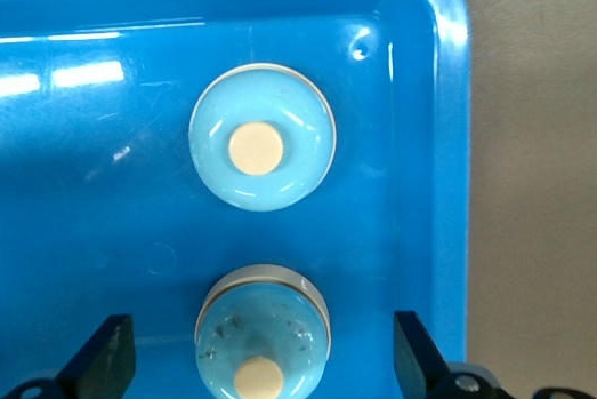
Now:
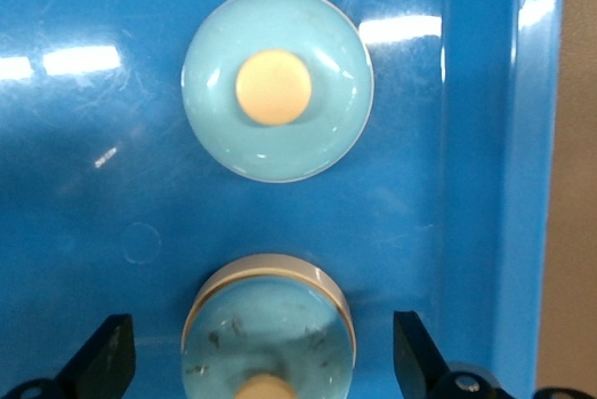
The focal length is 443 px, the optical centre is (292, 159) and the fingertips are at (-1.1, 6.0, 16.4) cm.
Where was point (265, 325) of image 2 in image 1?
[257, 320]
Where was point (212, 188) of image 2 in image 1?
[215, 213]
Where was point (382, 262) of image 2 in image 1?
[349, 268]
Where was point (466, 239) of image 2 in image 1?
[409, 250]
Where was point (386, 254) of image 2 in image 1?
[351, 261]
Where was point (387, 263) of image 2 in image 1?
[352, 268]
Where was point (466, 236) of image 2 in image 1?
[409, 247]
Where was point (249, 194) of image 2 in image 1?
[244, 218]
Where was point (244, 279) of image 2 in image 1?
[241, 285]
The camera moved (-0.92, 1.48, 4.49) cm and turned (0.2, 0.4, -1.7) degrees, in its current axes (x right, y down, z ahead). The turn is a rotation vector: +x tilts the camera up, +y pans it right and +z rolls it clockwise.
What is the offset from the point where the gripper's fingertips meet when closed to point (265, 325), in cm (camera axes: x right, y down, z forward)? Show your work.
Same point in image 1: (257, 320)
Lens distortion: small
Corrected for the turn = (257, 320) rotated by (-0.2, -0.4, 1.7) degrees = (249, 321)
Disparity in x = 249 - 265 = -16 px
Pixels from centre = 249 - 292 = -43 px
Depth = (focal length * move right - pixels from centre * move ahead) / disparity = (443 * (-0.92) - (-43) * 4.49) / (-16) = (-407.56 - (-193.07)) / (-16) = -214.49 / (-16) = 13.4 cm
Right of the camera = (x - centre x) * depth / focal length = (265 - 292) * 13.4 / 443 = -0.8 cm
Down from the camera = (y - centre y) * depth / focal length = (325 - 159) * 13.4 / 443 = 5.0 cm
From the fingertips = (right, down, depth) - fingertips = (-0.8, 5.0, 13.4) - (-1.1, 6.0, 16.4) = (0.3, -1.0, -3.0) cm
Between the fingers? maybe
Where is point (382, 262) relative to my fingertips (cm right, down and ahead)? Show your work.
Same point in image 1: (349, 268)
Lens distortion: small
Corrected for the turn = (349, 268) rotated by (-0.2, -0.4, 1.7) degrees = (343, 271)
Disparity in x = 343 - 382 = -39 px
Pixels from centre = 343 - 292 = 51 px
Depth = (focal length * move right - pixels from centre * move ahead) / disparity = (443 * (-0.92) - 51 * 4.49) / (-39) = (-407.56 - 228.99) / (-39) = -636.55 / (-39) = 16.3 cm
Right of the camera = (x - centre x) * depth / focal length = (382 - 292) * 16.3 / 443 = 3.3 cm
Down from the camera = (y - centre y) * depth / focal length = (262 - 159) * 16.3 / 443 = 3.8 cm
From the fingertips = (right, down, depth) - fingertips = (3.3, 3.8, 16.3) - (-1.1, 6.0, 16.4) = (4.4, -2.2, -0.1) cm
Between the fingers? no
